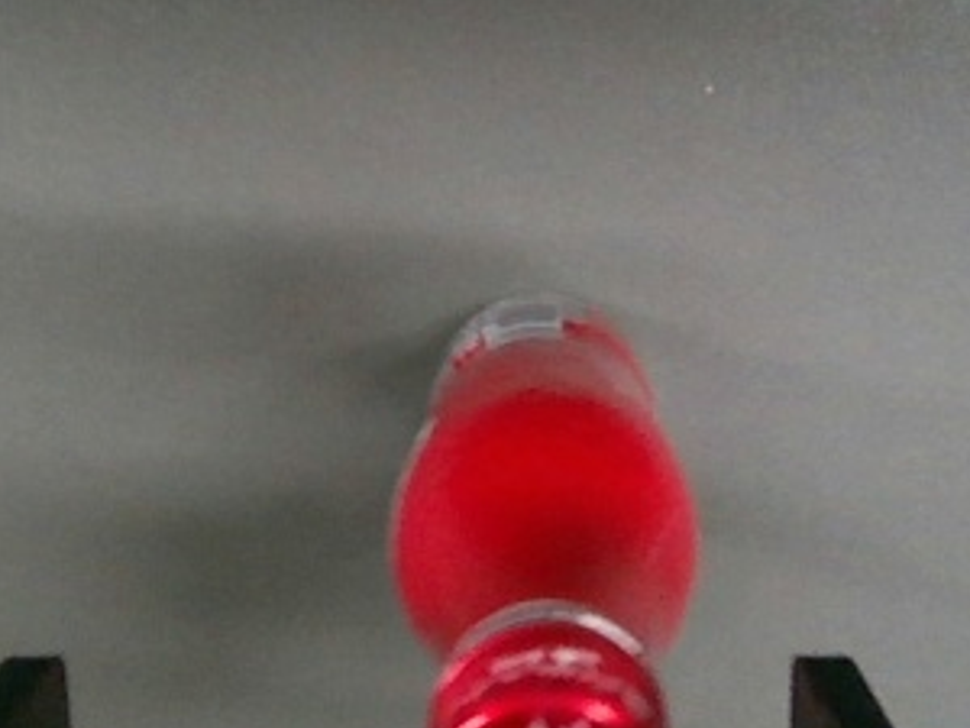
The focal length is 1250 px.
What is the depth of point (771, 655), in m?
0.31
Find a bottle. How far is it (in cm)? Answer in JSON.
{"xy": [548, 541], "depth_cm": 16.9}
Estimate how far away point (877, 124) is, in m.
0.30
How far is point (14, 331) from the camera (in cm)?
30.7
